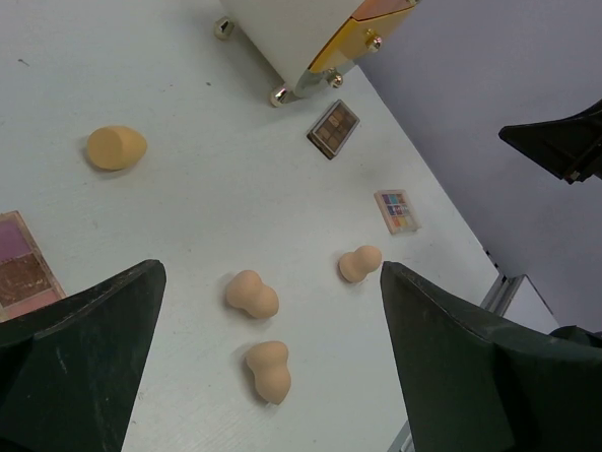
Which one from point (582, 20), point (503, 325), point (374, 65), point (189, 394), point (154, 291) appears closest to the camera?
point (503, 325)

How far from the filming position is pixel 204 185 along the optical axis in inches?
17.24

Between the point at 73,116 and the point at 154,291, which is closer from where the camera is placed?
the point at 154,291

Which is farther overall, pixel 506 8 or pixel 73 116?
pixel 506 8

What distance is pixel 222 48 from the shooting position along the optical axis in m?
0.559

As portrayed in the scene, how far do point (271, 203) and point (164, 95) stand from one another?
177mm

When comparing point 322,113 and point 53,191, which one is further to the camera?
point 322,113

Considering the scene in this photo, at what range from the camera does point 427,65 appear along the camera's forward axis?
78.1cm

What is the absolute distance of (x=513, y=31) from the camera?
26.96 inches

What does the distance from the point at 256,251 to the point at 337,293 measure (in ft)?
0.386

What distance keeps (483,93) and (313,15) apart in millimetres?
440

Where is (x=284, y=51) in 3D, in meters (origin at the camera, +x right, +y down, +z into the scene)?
(-0.020, -0.213, 0.483)

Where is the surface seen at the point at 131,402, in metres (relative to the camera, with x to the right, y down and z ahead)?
(-0.053, 0.055, 0.121)

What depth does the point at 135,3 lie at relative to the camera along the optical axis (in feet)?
1.613

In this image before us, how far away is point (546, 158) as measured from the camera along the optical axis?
45.0 cm

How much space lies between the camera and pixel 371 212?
0.601 metres

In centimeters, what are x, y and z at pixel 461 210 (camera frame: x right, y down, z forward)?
(33.3, -3.2, 84.1)

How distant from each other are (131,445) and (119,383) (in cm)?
23.1

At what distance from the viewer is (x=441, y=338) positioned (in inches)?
3.71

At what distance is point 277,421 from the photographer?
14.67 inches

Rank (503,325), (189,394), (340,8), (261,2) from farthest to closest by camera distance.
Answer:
(261,2) → (340,8) → (189,394) → (503,325)

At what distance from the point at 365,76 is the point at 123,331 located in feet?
2.514
